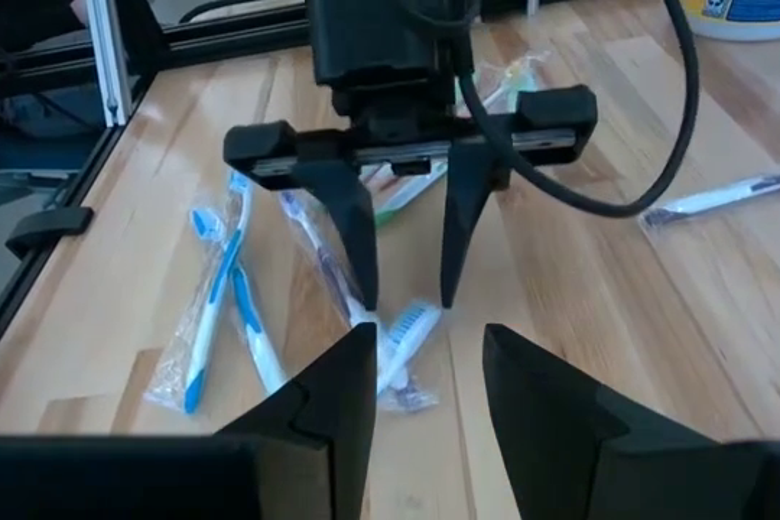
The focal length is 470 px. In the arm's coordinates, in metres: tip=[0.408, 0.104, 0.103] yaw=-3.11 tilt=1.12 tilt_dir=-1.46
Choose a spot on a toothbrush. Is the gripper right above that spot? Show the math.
Toothbrush: pixel (191, 396)
Going straight down, the gripper lands at: (457, 499)
Offset right in the picture ≈ -0.127 m
Offset up in the picture ≈ 0.050 m
Picture right, in the arm's axes = (cos(yaw), sin(yaw)) = (cos(-3.11), sin(-3.11)) = (-1.000, -0.032)
Picture up, in the arm's axes = (-sin(yaw), cos(yaw)) = (0.032, -1.000)
Move = offset right × picture right + offset up × picture up = -0.127 × (-1.000, -0.032) + 0.050 × (0.032, -1.000) = (0.129, -0.046) m
Target = tip + move = (0.408, 0.104) + (0.129, -0.046) = (0.537, 0.058) m
Length of the move = √(0.129² + (-0.046)²) = 0.137 m
Lined up (within 0.02 m)? 0.137 ≥ 0.02, so no
